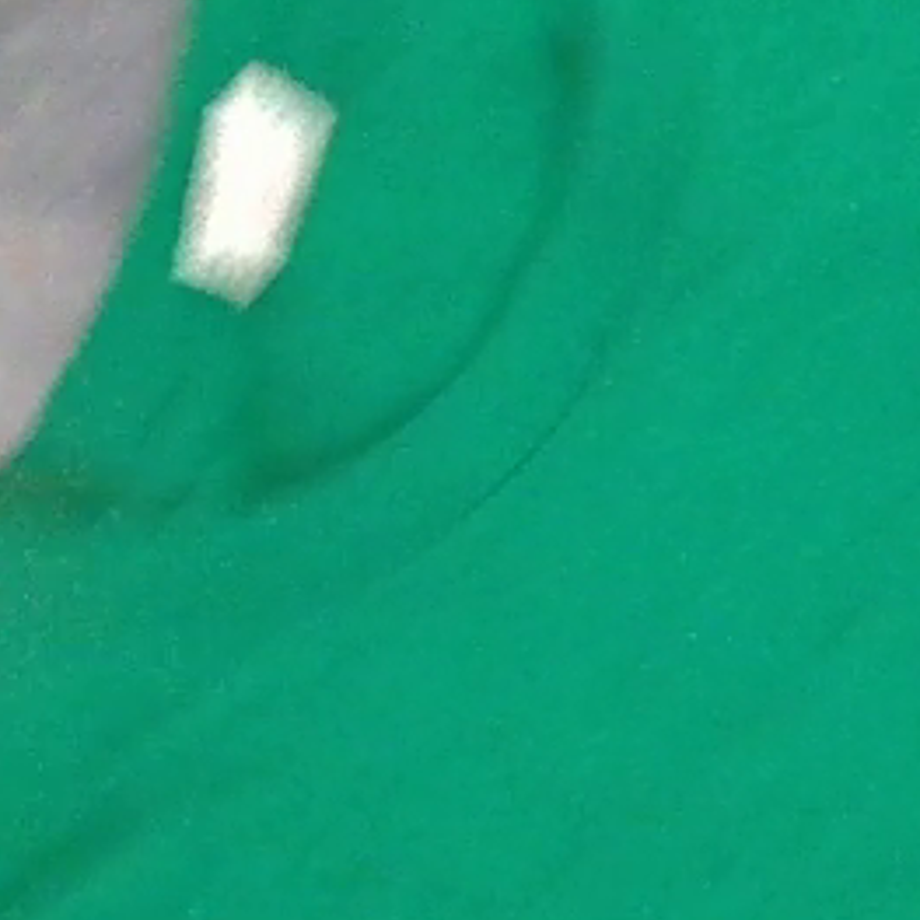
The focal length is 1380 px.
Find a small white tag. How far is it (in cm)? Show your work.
Position in the image: (260, 152)
Endpoints: (209, 293), (284, 78)
Span in the image = √((284 − 209)² + (293 − 78)²) = 228 px
Actual span ≈ 4.2 cm
Distance from the camera = focal length × actual span / span in the image = 1380 × 4.2 / 228 = 25.4 cm
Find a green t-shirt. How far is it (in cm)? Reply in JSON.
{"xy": [872, 477], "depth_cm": 24.6}
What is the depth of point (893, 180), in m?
0.250
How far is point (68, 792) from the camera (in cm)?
24.7
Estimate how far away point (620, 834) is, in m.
0.247
